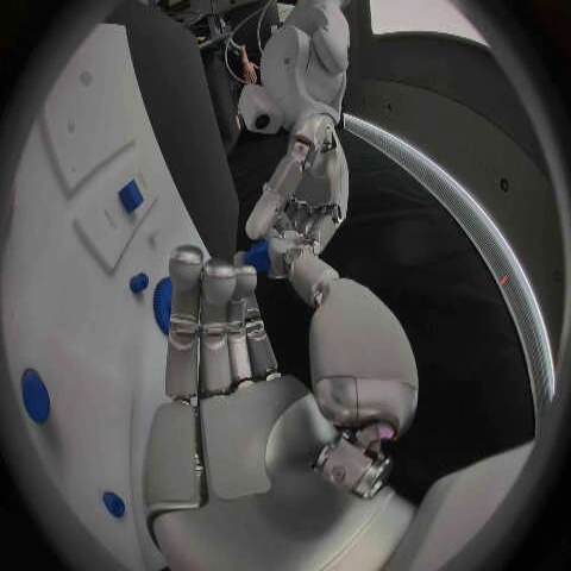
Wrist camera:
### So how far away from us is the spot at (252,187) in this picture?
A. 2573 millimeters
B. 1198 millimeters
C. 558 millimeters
B.

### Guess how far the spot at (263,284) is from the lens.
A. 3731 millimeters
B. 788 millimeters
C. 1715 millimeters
B.

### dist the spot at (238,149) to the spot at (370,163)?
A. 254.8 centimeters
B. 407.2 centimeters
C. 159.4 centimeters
C.

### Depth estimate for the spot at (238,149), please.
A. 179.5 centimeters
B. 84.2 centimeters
A.

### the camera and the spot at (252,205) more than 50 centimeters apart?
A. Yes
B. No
A.

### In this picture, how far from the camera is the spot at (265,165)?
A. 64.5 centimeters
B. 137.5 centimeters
B.

